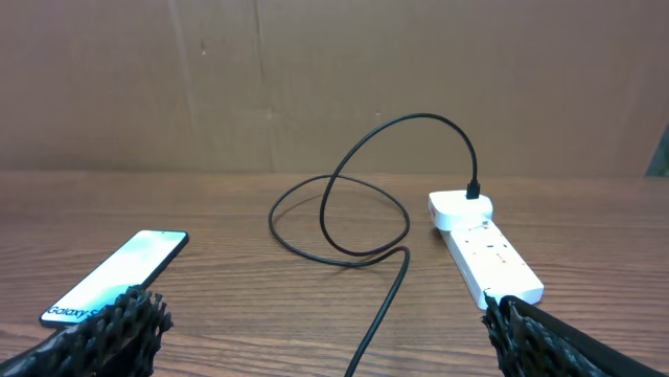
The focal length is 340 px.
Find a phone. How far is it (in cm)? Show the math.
Location: (133, 266)
Endpoints: (65, 325), (176, 230)
Size in the image = √((176 − 65)² + (325 − 230)²) = 146 px
Real size ≈ 15.5 cm
Depth = focal length × real size ÷ size in the image = 340 × 15.5 ÷ 146 = 36.1 cm
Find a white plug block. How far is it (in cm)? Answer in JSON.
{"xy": [496, 271], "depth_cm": 33.9}
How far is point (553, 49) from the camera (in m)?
0.505
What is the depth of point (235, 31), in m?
0.542
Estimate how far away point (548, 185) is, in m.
0.558
